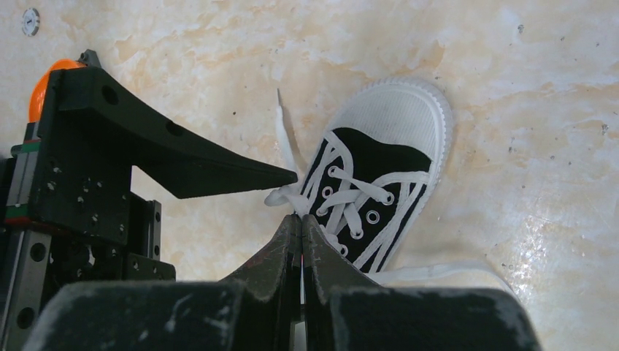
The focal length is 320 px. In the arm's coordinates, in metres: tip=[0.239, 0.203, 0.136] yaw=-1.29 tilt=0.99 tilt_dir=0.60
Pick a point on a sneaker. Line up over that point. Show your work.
Sneaker: pixel (366, 188)
Where the gripper would land: (343, 213)
Error right in the image ≈ 0.014 m
Error up in the image ≈ 0.017 m
Image right, in the arm's axes = (cos(yaw), sin(yaw)) = (cos(-1.29), sin(-1.29)) = (0.277, -0.961)
Image up, in the arm's axes = (-sin(yaw), cos(yaw)) = (0.961, 0.277)
Move = error right * image right + error up * image up = 0.014 * (0.277, -0.961) + 0.017 * (0.961, 0.277) = (0.020, -0.009) m
Target = tip + move = (0.239, 0.203) + (0.020, -0.009) = (0.259, 0.194) m
Distance to move = sqrt(0.020^2 + (-0.009)^2) = 0.022 m
Already lined up (within 0.02 m)? 0.022 >= 0.02, so no
